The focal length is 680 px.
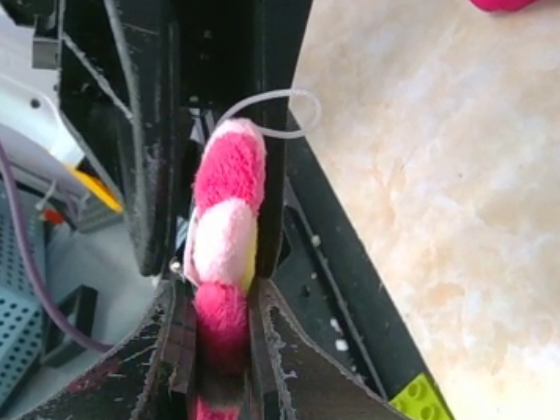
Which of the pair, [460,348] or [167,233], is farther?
[460,348]

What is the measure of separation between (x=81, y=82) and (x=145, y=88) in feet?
0.188

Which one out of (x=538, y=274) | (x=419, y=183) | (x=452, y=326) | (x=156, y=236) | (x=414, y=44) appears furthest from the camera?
(x=414, y=44)

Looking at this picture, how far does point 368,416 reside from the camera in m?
0.076

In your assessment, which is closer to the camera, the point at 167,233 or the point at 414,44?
the point at 167,233

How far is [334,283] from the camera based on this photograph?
465 mm

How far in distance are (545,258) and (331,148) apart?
21.2 cm

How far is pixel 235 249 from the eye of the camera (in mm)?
119

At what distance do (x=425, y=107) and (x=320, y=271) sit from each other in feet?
0.436

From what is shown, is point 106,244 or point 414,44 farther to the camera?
point 106,244

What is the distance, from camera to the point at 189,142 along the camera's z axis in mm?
159

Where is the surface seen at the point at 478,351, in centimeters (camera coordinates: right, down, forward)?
(10.1, 7.2, 35.5)

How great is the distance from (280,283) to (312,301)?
0.133 ft

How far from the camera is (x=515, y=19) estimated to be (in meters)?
0.433

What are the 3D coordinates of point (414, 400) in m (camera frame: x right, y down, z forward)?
(0.073, 0.103, 0.377)

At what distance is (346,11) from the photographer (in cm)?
59.3

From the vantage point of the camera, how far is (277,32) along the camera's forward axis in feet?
0.554

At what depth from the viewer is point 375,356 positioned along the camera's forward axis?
0.411 meters

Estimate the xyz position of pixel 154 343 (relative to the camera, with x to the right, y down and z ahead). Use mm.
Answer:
(-19, 20, 101)

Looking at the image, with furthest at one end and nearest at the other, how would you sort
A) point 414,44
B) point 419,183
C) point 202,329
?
point 414,44 > point 419,183 > point 202,329

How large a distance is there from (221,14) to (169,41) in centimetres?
2.0

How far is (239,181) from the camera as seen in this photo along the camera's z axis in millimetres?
121

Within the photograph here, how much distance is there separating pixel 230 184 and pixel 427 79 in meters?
0.379
